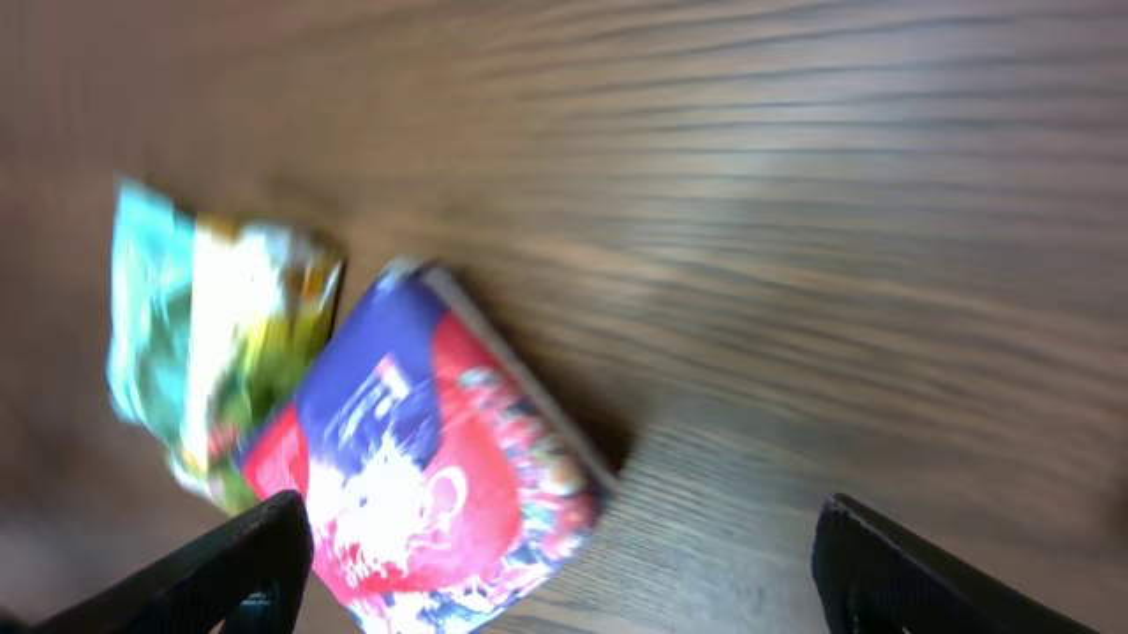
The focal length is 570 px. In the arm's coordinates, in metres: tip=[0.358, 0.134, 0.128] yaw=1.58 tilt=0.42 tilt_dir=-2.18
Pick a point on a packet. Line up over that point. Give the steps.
Packet: at (224, 280)
Where the gripper would land: (681, 342)
Offset right in the picture ≈ -0.190 m
Offset up in the picture ≈ 0.020 m
Picture right, in the arm's axes = (cos(yaw), sin(yaw)) = (cos(1.58), sin(1.58)) = (-0.009, 1.000)
Picture up, in the arm's axes = (-sin(yaw), cos(yaw)) = (-1.000, -0.009)
Move = offset right × picture right + offset up × picture up = -0.190 × (-0.009, 1.000) + 0.020 × (-1.000, -0.009) = (-0.018, -0.190) m
Target = tip + move = (0.358, 0.134) + (-0.018, -0.190) = (0.340, -0.056) m
Distance to move = √((-0.018)² + (-0.190)²) = 0.191 m
Already lined up (within 0.02 m)? 0.191 ≥ 0.02, so no
